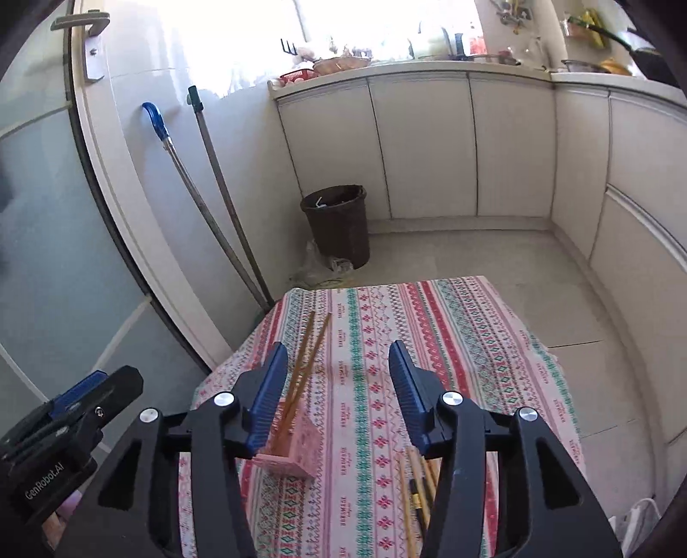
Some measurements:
Operator: How much farther off is the spot at [279, 62] than the spot at [187, 265]?
Robot: Approx. 39.1 cm
Operator: Looking at this photo, is the spot at [491, 245] or the spot at [339, 86] farther from where the picture was taken?
Robot: The spot at [491, 245]
Operator: Where along the depth axis is the spot at [413, 85], counting from the camera?
Robot: Approx. 78.4 cm
Operator: please estimate depth for the spot at [469, 370]
Robot: Approx. 34.1 cm
Operator: How far is it from the spot at [422, 498] over to the spot at [469, 370]?
Robot: Approx. 19.6 cm
Operator: Check: the spot at [422, 498] nearer than 10 cm to camera?
Robot: No
Operator: Estimate the real-world distance between the spot at [187, 265] and the spot at [279, 62].
Robot: Approx. 111.4 cm
